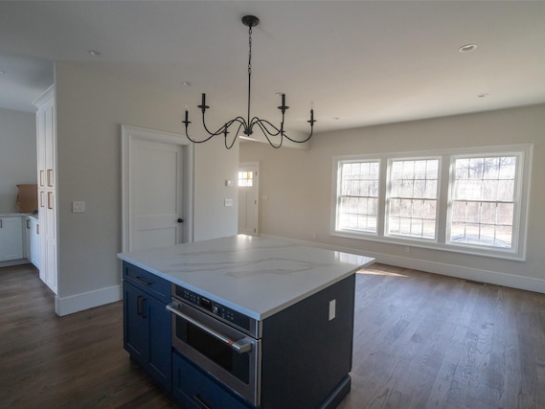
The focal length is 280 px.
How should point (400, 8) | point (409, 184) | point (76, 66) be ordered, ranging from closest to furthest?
point (400, 8)
point (76, 66)
point (409, 184)

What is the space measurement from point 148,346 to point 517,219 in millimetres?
5123

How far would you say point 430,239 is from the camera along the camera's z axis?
195 inches

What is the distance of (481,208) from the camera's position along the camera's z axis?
14.7 ft

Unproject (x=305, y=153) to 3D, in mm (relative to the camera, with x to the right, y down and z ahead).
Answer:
(769, -1195, 6549)

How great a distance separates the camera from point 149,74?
319cm

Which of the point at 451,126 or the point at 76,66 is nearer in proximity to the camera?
the point at 76,66

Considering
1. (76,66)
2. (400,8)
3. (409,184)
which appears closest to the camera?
(400,8)

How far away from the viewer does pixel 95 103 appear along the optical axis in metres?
3.16

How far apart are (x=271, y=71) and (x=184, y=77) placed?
1.05m

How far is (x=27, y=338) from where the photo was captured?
2.59 meters

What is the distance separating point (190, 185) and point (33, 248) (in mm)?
2934

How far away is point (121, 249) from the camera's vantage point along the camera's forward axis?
3.45 meters

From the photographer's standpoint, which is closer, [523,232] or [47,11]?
[47,11]

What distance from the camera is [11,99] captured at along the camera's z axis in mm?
4235

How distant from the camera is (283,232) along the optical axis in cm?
707

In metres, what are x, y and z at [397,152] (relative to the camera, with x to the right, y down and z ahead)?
(2.35, -0.97, 5.20)

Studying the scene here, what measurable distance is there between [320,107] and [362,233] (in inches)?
111

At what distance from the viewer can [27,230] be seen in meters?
4.74

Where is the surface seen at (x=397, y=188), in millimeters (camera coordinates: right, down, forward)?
(2408, -311, 5327)

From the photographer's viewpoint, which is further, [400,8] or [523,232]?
[523,232]

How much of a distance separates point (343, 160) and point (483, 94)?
2.72 meters

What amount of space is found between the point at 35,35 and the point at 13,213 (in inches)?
152
